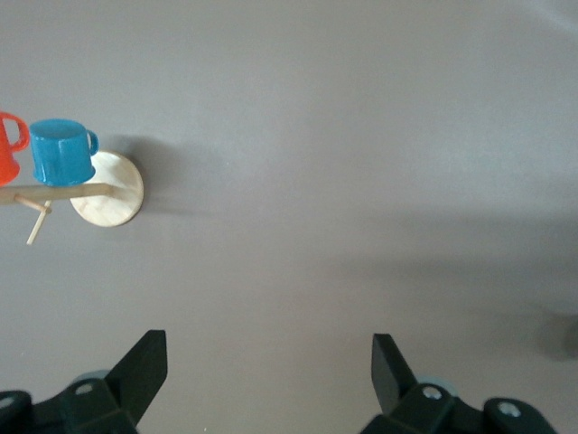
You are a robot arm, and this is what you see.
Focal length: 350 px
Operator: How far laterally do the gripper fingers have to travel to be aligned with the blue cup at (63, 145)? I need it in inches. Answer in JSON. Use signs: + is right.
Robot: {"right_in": -11.1}
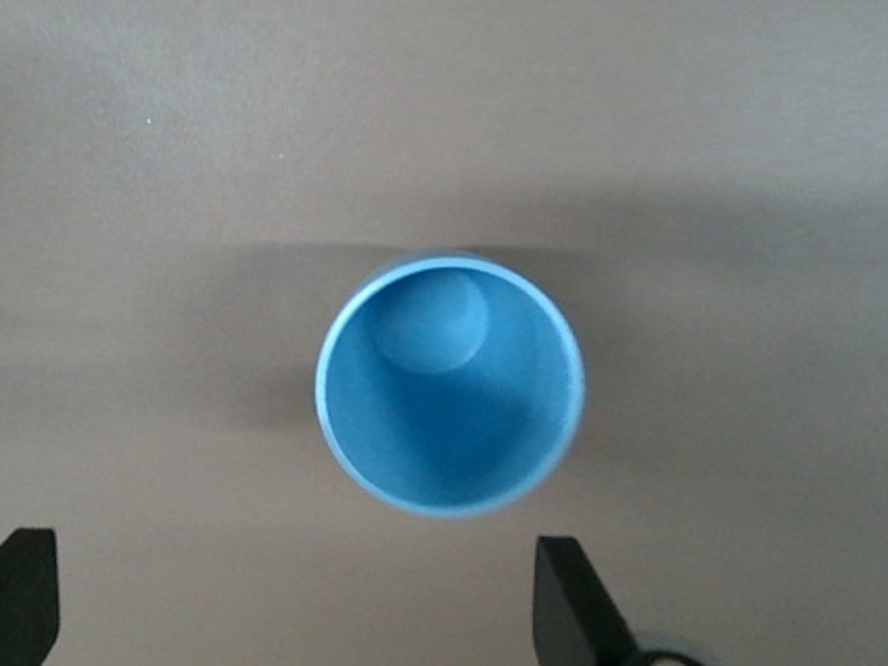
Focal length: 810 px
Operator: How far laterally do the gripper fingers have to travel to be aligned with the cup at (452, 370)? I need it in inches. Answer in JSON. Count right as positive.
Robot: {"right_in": 2.1}
